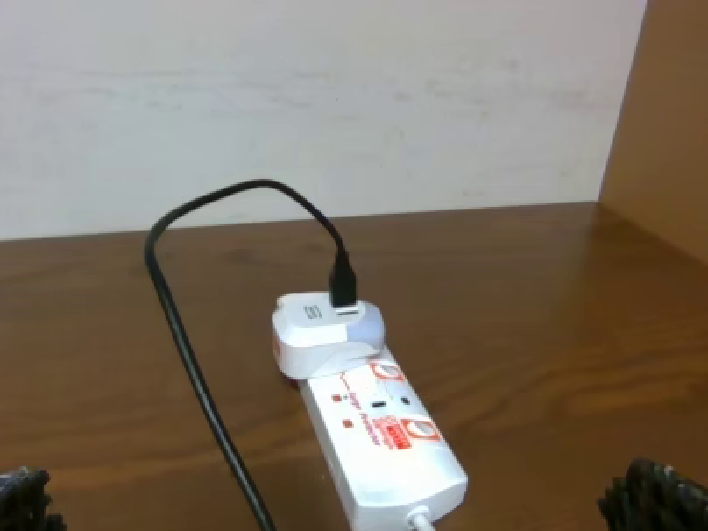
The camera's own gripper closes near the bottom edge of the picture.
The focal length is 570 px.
Operator: Could you work out how far sideways the hand must move to line up with the charger at (221,446)? (Unit: cm) Use signs: + is left.
Robot: 5.6
Operator: What forward advance puts the fingertips level with the socket at (386,437)? (Unit: cm)
Robot: 17.7
Operator: The white adapter at (314,333) closer than 60 centimetres to the fingertips? Return a boolean.
Robot: true
Operator: How far must the jaws travel forward to reach the level of the charger at (221,446)? (Unit: cm)
Robot: 19.3
